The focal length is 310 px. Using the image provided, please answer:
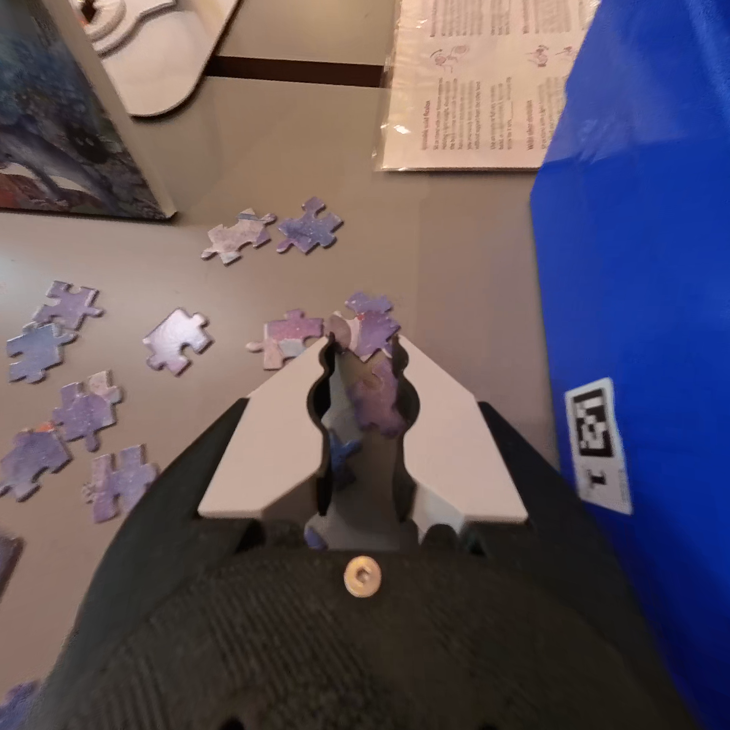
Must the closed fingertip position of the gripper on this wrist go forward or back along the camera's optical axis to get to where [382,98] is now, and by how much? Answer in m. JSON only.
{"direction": "forward", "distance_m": 0.048}

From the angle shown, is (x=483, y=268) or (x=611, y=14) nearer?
(x=611, y=14)

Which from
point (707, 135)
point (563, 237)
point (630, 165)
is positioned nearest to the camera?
point (707, 135)

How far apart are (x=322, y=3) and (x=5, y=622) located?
42.6cm

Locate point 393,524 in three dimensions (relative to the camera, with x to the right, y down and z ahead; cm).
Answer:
(1.3, 7.0, 13.5)

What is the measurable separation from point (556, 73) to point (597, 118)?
0.141 metres

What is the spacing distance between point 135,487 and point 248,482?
12.5 cm

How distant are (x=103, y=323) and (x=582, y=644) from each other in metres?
0.237

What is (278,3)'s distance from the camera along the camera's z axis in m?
0.238

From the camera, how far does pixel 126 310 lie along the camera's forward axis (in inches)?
7.09

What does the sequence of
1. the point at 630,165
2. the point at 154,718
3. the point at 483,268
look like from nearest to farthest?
the point at 154,718, the point at 630,165, the point at 483,268

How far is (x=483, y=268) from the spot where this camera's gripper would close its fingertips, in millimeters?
74

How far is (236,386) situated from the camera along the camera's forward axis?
161mm

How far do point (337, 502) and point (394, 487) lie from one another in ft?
0.231

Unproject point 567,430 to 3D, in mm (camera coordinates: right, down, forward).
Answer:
(82, 26, 123)

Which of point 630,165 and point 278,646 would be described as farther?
point 630,165

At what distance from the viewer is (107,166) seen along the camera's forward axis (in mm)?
168

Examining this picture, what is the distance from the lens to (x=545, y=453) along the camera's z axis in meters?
0.136

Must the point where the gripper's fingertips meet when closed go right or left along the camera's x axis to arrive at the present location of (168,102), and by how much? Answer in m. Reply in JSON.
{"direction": "left", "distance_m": 0.139}

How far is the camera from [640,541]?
3.22 inches

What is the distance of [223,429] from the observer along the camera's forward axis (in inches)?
3.25

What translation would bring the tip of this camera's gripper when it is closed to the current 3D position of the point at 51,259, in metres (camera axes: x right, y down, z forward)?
(-0.200, -0.053, 0.043)

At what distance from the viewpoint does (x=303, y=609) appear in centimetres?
4.6

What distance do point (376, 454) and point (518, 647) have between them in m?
0.103

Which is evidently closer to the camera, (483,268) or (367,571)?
(367,571)

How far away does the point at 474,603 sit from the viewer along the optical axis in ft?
0.154

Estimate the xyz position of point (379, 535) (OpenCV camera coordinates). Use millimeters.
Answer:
(6, 75, 135)
